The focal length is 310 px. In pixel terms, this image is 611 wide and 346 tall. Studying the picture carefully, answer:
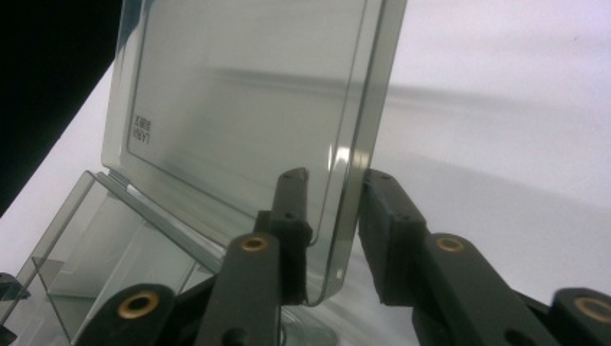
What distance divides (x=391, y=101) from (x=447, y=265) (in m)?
0.115

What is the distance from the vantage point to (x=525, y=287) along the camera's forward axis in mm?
102

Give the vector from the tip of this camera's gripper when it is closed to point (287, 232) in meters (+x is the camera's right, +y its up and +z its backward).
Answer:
(-0.013, -0.007, 0.040)

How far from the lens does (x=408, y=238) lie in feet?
0.233

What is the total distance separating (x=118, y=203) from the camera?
188 millimetres

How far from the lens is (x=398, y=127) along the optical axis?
151 millimetres

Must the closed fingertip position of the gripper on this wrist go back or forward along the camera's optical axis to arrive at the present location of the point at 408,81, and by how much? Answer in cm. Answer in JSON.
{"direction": "forward", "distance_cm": 4.7}

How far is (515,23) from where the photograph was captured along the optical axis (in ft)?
0.470

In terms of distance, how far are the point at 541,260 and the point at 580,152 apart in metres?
0.042

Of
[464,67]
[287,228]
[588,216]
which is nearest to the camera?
[287,228]

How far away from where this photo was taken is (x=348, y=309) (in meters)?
0.128

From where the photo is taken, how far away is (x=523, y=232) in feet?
0.355

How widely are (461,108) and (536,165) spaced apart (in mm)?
39

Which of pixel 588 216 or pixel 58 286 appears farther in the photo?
pixel 58 286

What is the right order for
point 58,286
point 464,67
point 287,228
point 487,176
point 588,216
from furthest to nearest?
point 58,286
point 464,67
point 487,176
point 588,216
point 287,228

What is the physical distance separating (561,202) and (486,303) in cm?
8.2

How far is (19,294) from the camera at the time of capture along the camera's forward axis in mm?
201

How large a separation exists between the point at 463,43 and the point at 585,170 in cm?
8.0

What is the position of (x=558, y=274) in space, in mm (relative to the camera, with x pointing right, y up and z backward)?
(81, -32, -99)

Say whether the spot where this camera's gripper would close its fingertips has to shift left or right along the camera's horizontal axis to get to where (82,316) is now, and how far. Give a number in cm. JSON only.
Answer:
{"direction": "left", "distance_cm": 12.6}

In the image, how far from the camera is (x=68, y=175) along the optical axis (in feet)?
1.066

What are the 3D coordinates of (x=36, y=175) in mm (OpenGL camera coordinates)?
(-320, -3, -371)

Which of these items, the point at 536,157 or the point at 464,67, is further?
the point at 464,67

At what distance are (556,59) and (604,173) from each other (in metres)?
0.052

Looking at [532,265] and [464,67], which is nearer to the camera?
[532,265]

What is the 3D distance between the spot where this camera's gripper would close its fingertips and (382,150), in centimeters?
5.1

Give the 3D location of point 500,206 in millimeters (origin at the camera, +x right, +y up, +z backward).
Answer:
(73, -13, -115)
